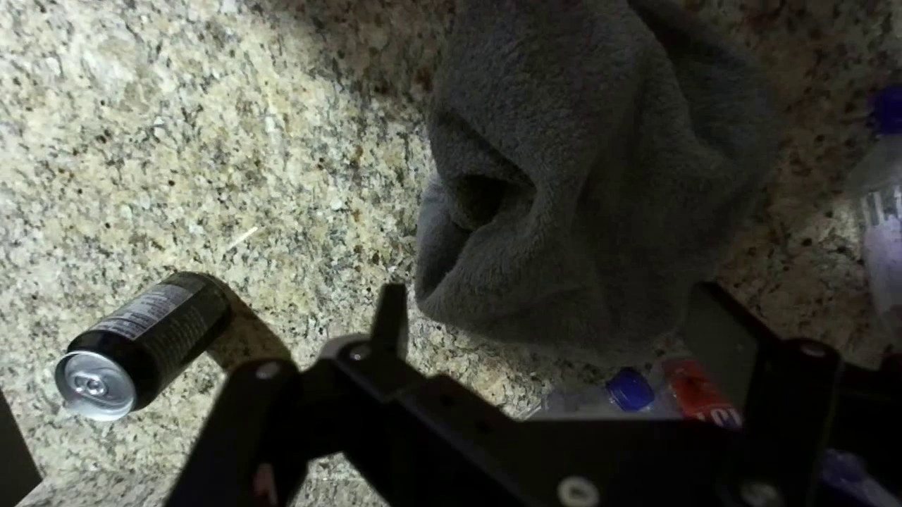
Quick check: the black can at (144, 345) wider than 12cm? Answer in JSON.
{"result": false}
